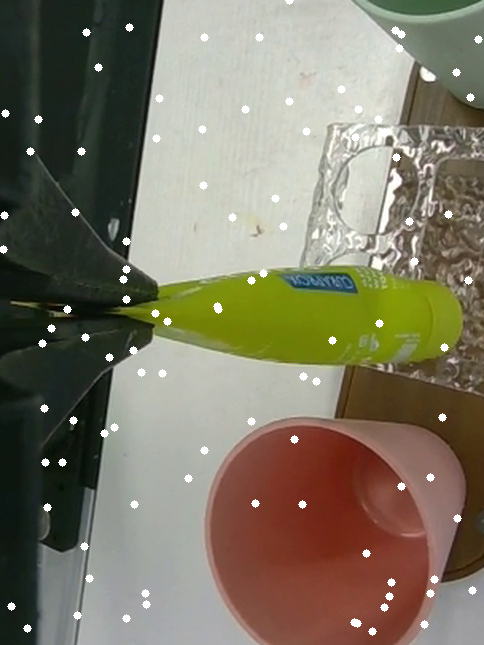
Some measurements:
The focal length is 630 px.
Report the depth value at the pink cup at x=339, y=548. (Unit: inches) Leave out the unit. 11.8
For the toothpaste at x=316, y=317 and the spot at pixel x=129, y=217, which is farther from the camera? spot at pixel x=129, y=217
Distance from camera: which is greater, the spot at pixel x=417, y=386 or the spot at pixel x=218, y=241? spot at pixel x=218, y=241
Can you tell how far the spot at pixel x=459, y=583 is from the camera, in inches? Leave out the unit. 13.4
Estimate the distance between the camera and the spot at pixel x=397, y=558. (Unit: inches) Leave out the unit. 11.9
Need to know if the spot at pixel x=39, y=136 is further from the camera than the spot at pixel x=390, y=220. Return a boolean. True
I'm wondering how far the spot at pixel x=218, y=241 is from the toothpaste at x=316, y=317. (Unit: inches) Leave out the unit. 10.7
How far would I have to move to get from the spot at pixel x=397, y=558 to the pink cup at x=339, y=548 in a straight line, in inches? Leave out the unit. 1.1
